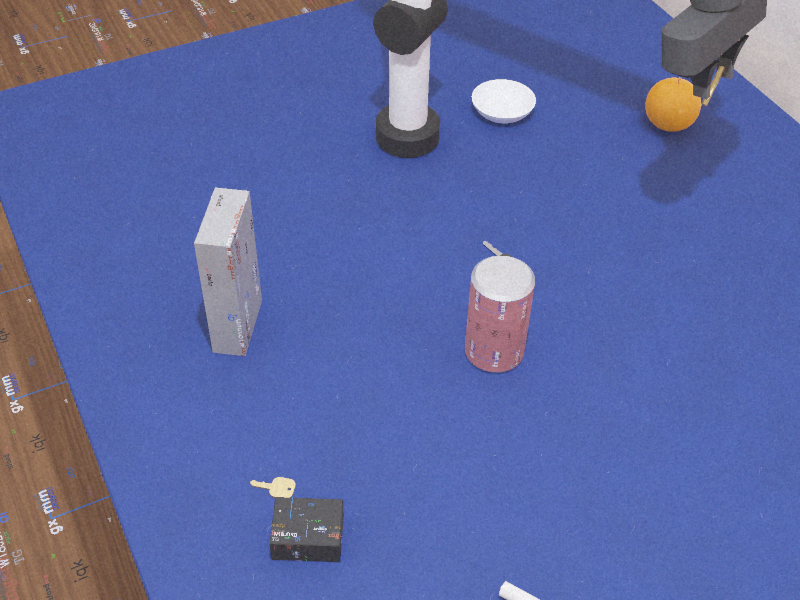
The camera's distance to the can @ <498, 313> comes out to 110.8 centimetres.
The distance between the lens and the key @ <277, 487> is 107.4 centimetres.
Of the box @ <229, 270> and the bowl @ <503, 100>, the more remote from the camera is the bowl.
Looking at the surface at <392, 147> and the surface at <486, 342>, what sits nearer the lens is the surface at <486, 342>.
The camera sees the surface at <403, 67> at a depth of 134.2 centimetres.
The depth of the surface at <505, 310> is 110.4 centimetres.
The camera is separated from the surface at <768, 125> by 148.9 centimetres.
